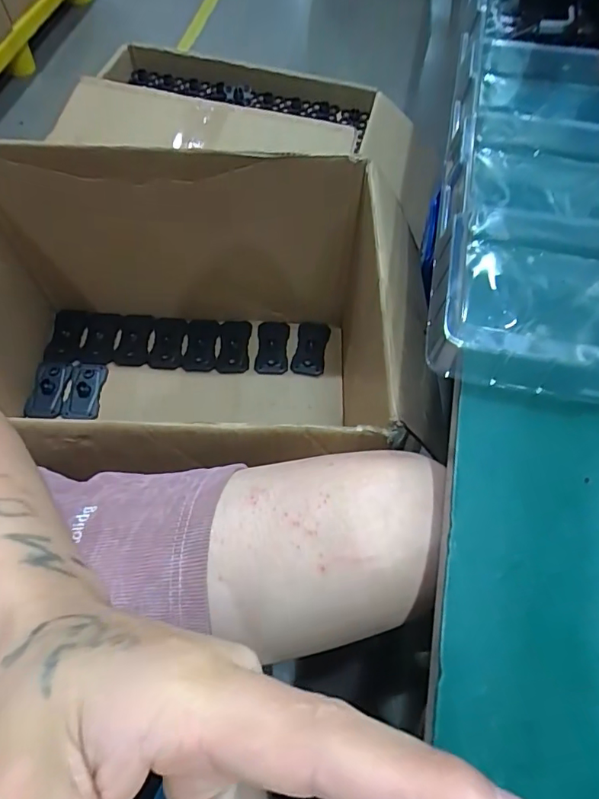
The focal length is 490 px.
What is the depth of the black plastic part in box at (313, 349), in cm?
90.1
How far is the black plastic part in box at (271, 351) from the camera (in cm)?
90.3
